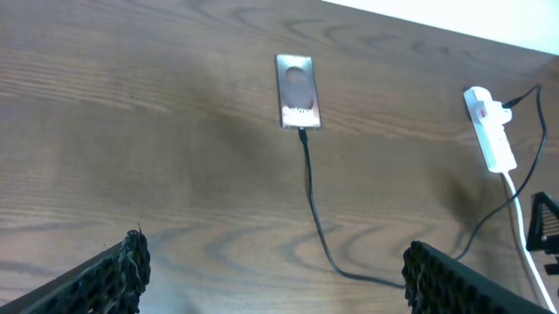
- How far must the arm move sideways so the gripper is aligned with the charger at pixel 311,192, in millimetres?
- 50 millimetres right
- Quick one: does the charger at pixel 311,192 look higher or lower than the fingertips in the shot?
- higher
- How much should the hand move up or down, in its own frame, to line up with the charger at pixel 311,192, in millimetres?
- 191 millimetres down
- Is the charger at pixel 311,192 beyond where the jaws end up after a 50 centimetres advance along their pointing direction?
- no
